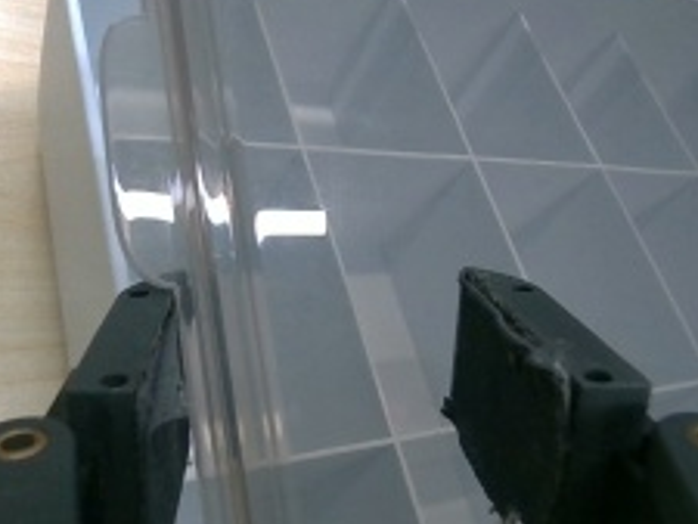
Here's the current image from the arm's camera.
- How far is point column 125, row 435 away from point column 668, row 44? In inches, please.
- 11.1in
- How far into the scene is point column 159, row 280, counting from the camera? In inches, please.
- 4.1in
- Report the depth value at point column 187, row 193. In inches, please.
- 4.6in
- Which of point column 190, row 206 and point column 535, row 150 is at the greater distance from the camera?
- point column 535, row 150
- depth from camera for point column 668, row 44
In inches, please.
- 11.2in
- What is the depth value of point column 125, row 435? In inches, please.
- 2.8in
- point column 600, row 103 further than 20in from cam
- nope
